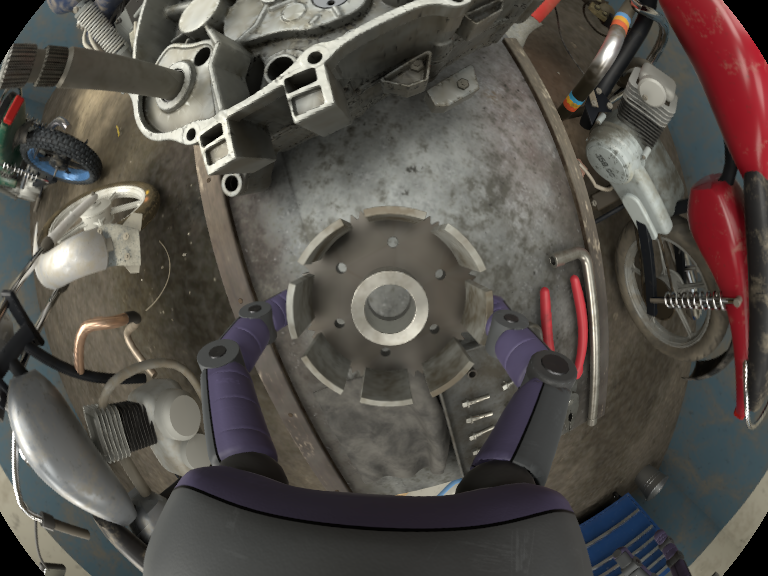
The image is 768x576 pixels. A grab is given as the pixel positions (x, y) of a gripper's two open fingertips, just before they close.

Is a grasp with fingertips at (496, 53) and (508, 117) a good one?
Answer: No

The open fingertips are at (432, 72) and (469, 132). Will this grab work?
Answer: Yes

